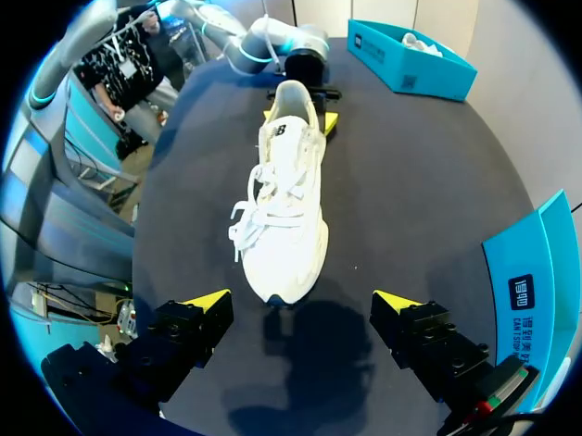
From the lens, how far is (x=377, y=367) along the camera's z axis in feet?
0.596

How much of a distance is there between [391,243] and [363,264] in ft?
0.166

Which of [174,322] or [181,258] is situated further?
[181,258]

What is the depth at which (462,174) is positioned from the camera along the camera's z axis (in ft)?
0.873

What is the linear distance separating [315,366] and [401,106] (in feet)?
1.742

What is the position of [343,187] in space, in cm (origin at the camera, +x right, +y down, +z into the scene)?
(7.9, -4.7, 28.6)

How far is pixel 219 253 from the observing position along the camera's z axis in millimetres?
272

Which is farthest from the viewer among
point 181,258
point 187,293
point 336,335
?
point 181,258

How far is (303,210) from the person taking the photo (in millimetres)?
206

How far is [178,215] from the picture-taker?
0.309 metres

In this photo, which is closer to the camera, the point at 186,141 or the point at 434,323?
the point at 434,323

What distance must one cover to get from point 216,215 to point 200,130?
9.68 inches

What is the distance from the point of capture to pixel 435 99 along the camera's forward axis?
14.17 inches

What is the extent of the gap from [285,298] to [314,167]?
154 millimetres

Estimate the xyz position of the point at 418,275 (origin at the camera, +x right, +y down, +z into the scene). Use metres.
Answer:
(0.176, 0.079, 0.220)

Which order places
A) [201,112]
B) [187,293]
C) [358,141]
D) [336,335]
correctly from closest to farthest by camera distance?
[336,335]
[187,293]
[358,141]
[201,112]

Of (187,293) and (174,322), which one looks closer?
(174,322)

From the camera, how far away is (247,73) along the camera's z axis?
1.346ft

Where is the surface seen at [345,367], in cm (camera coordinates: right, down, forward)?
(6.7, 19.3, 18.9)

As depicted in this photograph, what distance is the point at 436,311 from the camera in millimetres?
63

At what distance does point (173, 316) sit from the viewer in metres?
0.071

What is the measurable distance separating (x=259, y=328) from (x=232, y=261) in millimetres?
101

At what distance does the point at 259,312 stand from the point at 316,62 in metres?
0.402
